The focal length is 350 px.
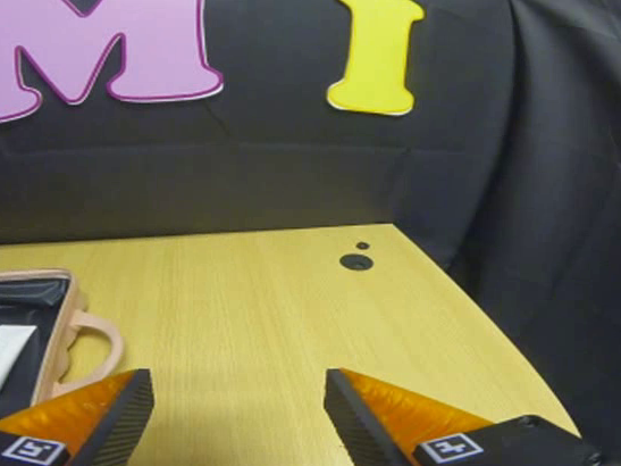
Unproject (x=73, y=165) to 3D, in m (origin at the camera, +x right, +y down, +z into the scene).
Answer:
(-0.342, -0.126, 0.412)

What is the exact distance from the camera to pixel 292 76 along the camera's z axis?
449 mm

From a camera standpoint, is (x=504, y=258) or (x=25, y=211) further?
(x=504, y=258)

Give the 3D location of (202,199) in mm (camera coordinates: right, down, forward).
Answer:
(-172, -63, 538)

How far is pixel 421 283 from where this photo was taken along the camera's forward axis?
546 mm

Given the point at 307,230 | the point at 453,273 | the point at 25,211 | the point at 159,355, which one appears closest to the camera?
the point at 159,355

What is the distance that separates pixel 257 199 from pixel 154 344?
0.319 metres

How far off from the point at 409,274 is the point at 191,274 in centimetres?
35.5

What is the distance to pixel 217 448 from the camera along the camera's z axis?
0.246 meters

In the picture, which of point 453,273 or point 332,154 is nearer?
point 332,154

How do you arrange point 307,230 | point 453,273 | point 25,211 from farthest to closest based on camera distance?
point 453,273, point 307,230, point 25,211

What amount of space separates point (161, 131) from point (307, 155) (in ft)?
0.754

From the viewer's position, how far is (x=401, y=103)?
533 mm

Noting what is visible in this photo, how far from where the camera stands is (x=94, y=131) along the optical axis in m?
0.393

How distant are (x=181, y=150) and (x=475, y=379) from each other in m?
0.545

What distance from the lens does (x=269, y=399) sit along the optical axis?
311 mm

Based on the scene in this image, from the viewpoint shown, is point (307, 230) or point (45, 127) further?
point (307, 230)

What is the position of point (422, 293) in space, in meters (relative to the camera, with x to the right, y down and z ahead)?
(0.185, 0.103, 0.521)

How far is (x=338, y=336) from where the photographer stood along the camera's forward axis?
1.360 ft

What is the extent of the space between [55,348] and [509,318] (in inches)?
35.66

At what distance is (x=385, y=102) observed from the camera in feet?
1.718

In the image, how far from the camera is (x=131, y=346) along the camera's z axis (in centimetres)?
33.8

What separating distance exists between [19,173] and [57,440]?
52.1 centimetres
